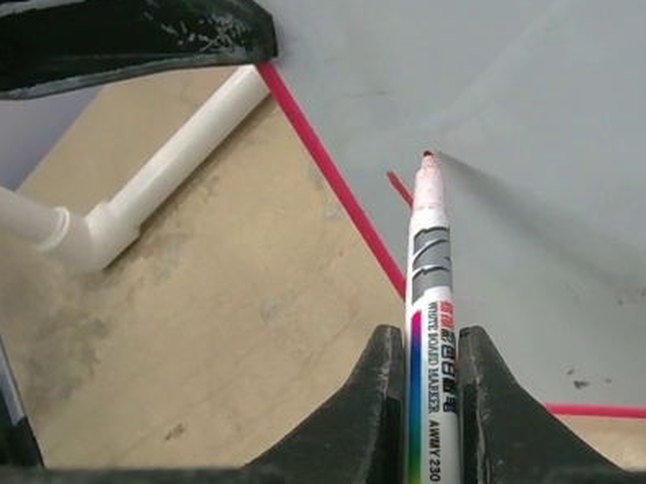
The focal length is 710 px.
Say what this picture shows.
A dark gripper holds a white whiteboard marker with a red tip over a grey surface edged in red.
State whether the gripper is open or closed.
Closed on a marker
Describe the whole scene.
A white whiteboard marker with a red tip is held between two dark gripper fingers, pointing away from the camera over a grey surface with red edging. Beyond the edge of that surface is a tan, stained floor with a white pipe running along it. A dark, scuffed object juts in at the top left.
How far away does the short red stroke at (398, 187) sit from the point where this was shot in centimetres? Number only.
22.1
